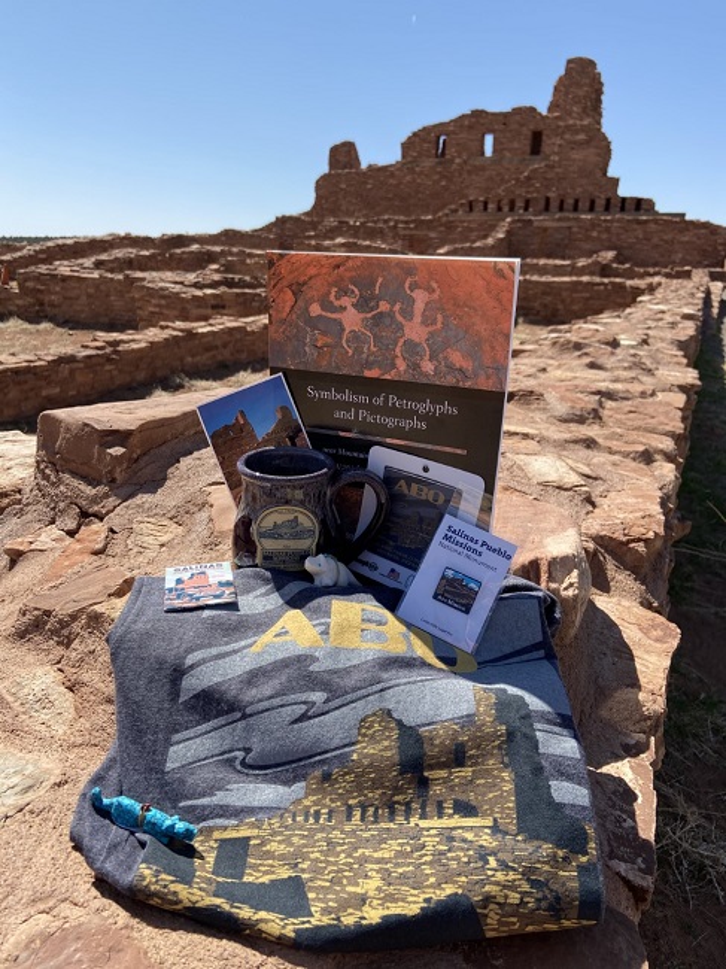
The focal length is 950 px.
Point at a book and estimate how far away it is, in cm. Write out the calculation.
Position in the image: (397, 354)
Edge pixels: (269, 285), (501, 410)
Size in the image = sqrt((501 - 269)^2 + (410 - 285)^2) = 264 px
Physical size ≈ 22.5 cm
Depth = focal length * physical size / size in the image = 950 * 22.5 / 264 = 81.0 cm
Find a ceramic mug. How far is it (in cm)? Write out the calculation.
Position in the image: (297, 509)
Edge pixels: (236, 518), (388, 497)
Size in the image = sqrt((388 - 236)^2 + (518 - 497)^2) = 153 px
Physical size ≈ 12.8 cm
Depth = focal length * physical size / size in the image = 950 * 12.8 / 153 = 79.5 cm
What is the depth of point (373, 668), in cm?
69.2
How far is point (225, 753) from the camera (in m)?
0.661
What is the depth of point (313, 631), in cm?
72.6
